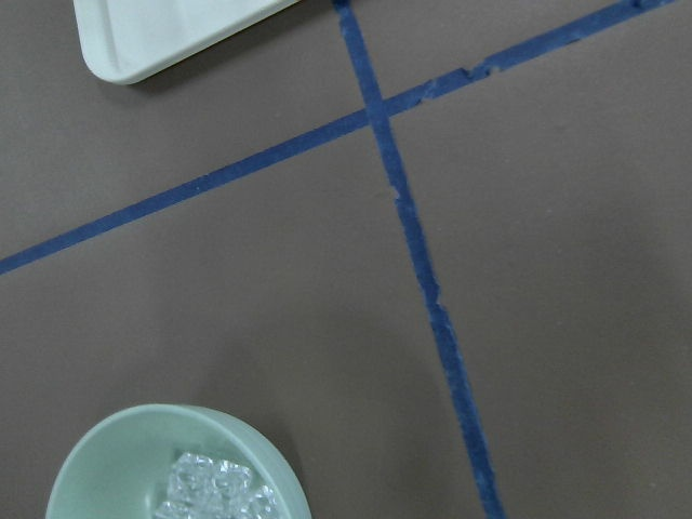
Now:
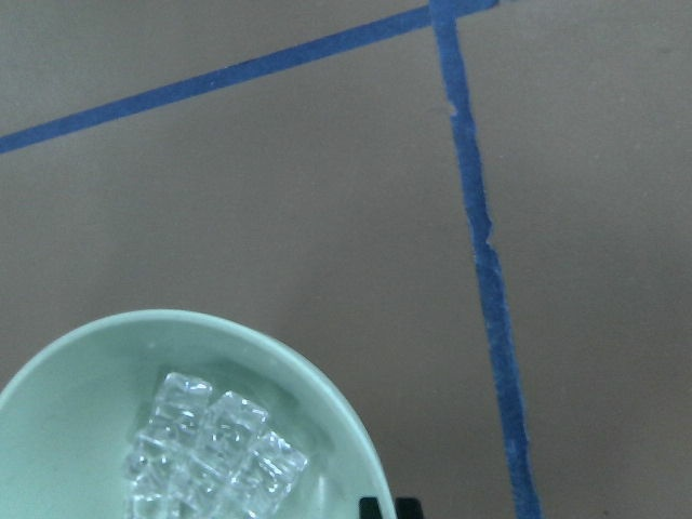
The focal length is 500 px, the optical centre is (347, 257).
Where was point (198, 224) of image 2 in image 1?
[199, 308]
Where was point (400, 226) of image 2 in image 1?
[364, 295]
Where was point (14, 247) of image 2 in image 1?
[49, 342]
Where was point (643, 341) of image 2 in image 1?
[574, 375]
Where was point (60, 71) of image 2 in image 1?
[72, 189]
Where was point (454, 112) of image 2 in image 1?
[397, 196]
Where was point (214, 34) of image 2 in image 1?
[195, 146]
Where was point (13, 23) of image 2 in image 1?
[29, 151]
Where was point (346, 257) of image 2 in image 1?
[323, 326]
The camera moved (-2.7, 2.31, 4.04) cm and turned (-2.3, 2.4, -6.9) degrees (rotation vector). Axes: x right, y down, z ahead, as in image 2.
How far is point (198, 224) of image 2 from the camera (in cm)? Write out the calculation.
In image 1: (199, 308)
Lens distortion: small
Without the rotation = (199, 308) rotated by (2.3, -2.4, 6.9) degrees = (172, 269)
Disparity in y = 269 - 224 = 45 px
Pixels from centre = 269 - 257 = 12 px
Depth = (focal length × move down - pixels from centre × move ahead) / disparity = (500 × 2.31 - 12 × 4.04) / 45 = (1155 - 48.48) / 45 = 1106.52 / 45 = 24.6 cm
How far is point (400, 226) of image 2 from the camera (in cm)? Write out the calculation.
In image 1: (364, 295)
Lens distortion: small
Without the rotation = (364, 295) rotated by (2.3, -2.4, 6.9) degrees = (340, 275)
Disparity in x = 340 - 400 = -60 px
Pixels from centre = 340 - 347 = -7 px
Depth = (focal length × move right - pixels from centre × move ahead) / disparity = (500 × (-2.7) - (-7) × 4.04) / (-60) = (-1350 - (-28.28)) / (-60) = -1321.72 / (-60) = 22.0 cm
